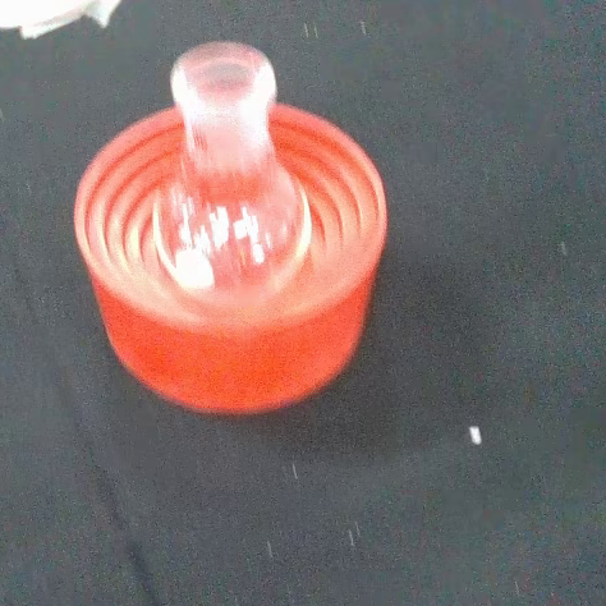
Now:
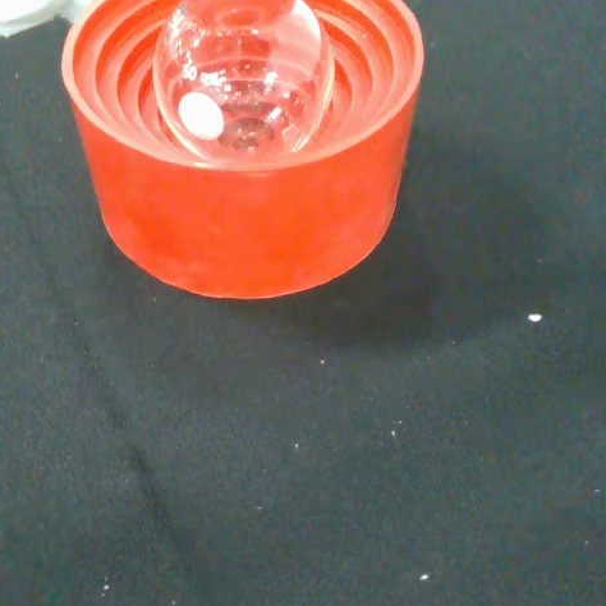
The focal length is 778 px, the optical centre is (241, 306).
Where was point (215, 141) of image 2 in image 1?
[206, 289]
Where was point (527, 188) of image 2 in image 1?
[474, 305]
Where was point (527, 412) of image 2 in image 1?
[463, 521]
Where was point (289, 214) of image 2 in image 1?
[267, 353]
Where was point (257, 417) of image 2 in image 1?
[238, 523]
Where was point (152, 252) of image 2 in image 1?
[150, 370]
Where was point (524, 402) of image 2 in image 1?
[461, 512]
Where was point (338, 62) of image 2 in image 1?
[312, 204]
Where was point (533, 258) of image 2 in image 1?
[476, 375]
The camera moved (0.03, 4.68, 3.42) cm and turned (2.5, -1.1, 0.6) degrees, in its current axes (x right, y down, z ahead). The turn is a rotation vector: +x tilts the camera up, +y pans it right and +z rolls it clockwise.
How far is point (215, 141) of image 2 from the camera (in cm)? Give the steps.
Same point in image 1: (206, 289)
Lens distortion: small
Corrected for the turn = (206, 289) rotated by (-2.5, 1.1, -0.6) degrees = (221, 323)
Parallax in y = 323 - 141 = 182 px
Pixels from centre = 323 - 306 = 17 px
Depth = (focal length × move down - pixels from centre × move ahead) / parallax = (778 × 4.68 - 17 × 3.42) / 182 = (3641.04 - 58.14) / 182 = 3582.9 / 182 = 19.7 cm
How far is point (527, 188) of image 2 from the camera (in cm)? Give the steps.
Same point in image 1: (474, 305)
Lens distortion: small
Corrected for the turn = (474, 305) rotated by (-2.5, 1.1, -0.6) degrees = (491, 337)
Parallax in y = 337 - 188 = 149 px
Pixels from centre = 337 - 306 = 31 px
Depth = (focal length × move down - pixels from centre × move ahead) / parallax = (778 × 4.68 - 31 × 3.42) / 149 = (3641.04 - 106.02) / 149 = 3535.02 / 149 = 23.7 cm
